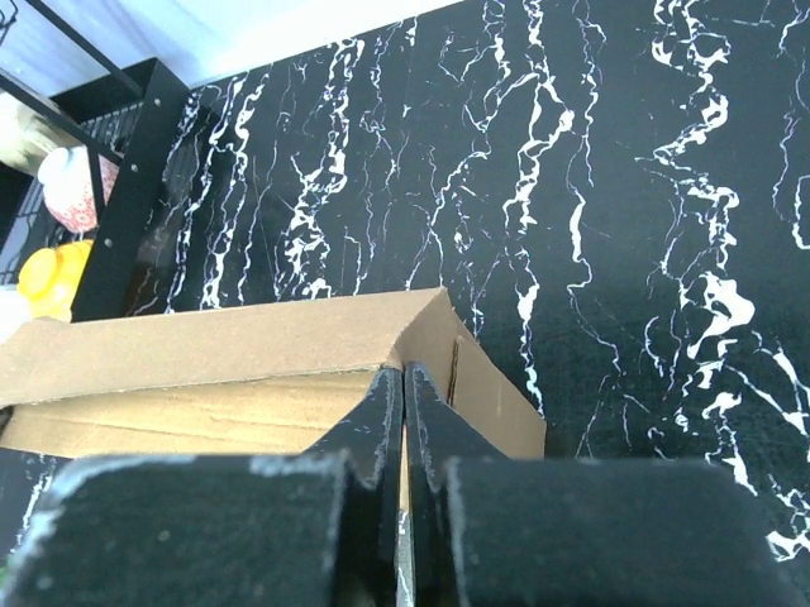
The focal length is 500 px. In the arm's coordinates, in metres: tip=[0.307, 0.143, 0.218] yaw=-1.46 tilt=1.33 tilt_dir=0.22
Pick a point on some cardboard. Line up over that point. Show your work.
Cardboard: pixel (255, 378)
Where the gripper would land: (544, 461)
Gap right in the picture ≈ -0.056 m
Gap up in the picture ≈ 0.005 m
Picture right, in the arm's axes = (cos(yaw), sin(yaw)) = (cos(-1.46), sin(-1.46)) = (0.111, -0.994)
Picture up, in the arm's axes = (-sin(yaw), cos(yaw)) = (0.994, 0.111)
Move = gap right × picture right + gap up × picture up = -0.056 × (0.111, -0.994) + 0.005 × (0.994, 0.111) = (-0.001, 0.056) m
New position = tip + move = (0.307, 0.143) + (-0.001, 0.056) = (0.306, 0.199) m
Distance to move = √((-0.001)² + 0.056²) = 0.056 m
Lined up to begin with (within 0.02 m)? 0.056 ≥ 0.02, so no
